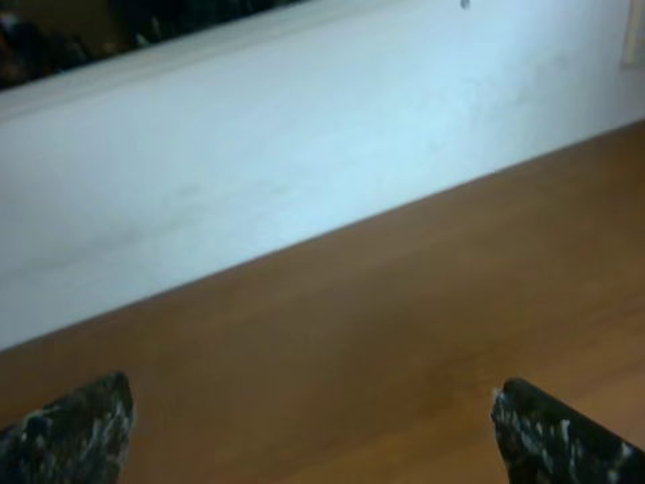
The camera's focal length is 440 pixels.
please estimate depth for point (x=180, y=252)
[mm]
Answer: 779 millimeters
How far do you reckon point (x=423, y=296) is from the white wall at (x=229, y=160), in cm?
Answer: 38.1 centimeters
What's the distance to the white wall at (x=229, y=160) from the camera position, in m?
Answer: 0.721 meters
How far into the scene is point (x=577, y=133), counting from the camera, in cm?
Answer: 91.2 centimeters
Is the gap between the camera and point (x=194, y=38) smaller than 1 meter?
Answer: yes
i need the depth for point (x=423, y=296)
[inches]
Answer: 25.8 inches
